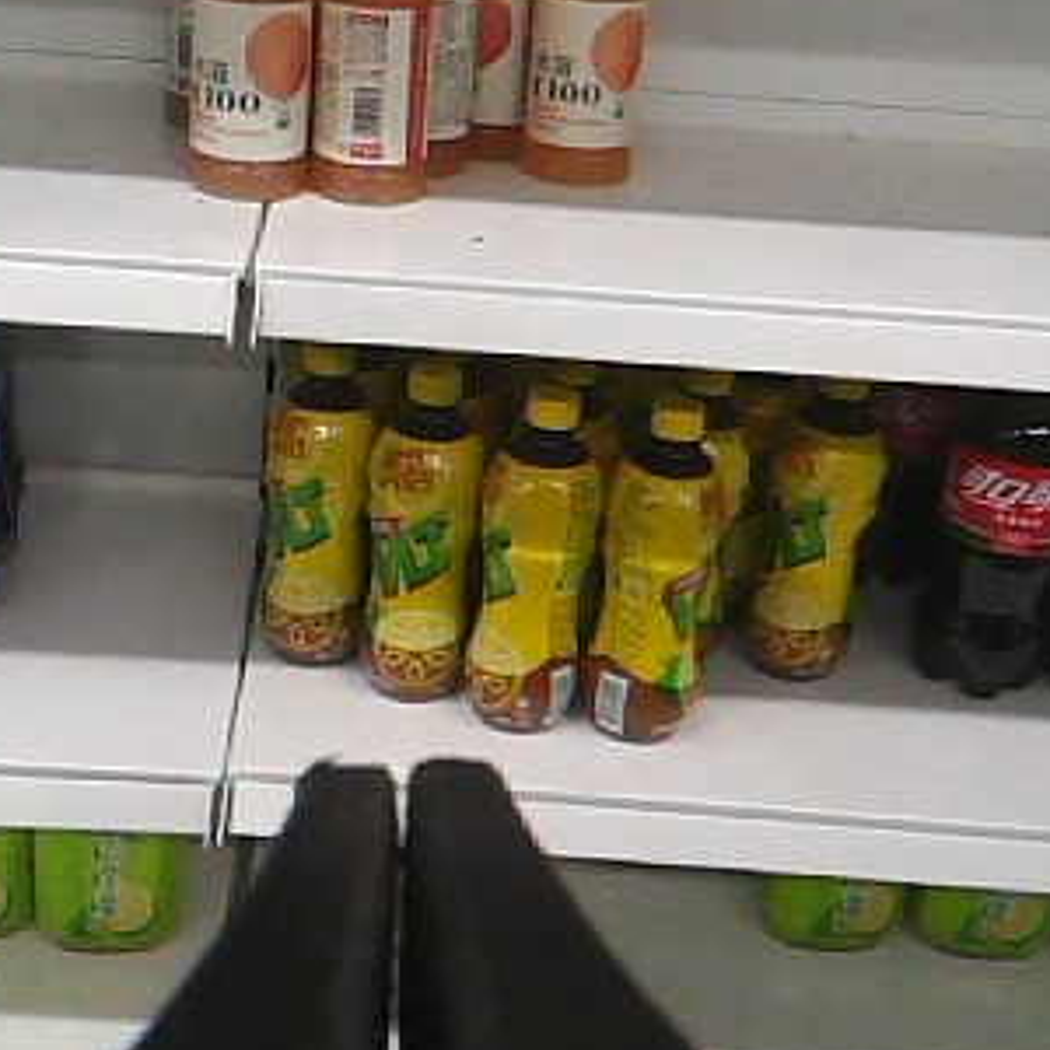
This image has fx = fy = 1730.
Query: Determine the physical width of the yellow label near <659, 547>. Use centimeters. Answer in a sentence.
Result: Width-wise, the yellow label near <659, 547> comes in at 5.6 cm.
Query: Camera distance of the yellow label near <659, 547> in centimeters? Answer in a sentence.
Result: The scene depth at the yellow label near <659, 547> is 95.6 cm.
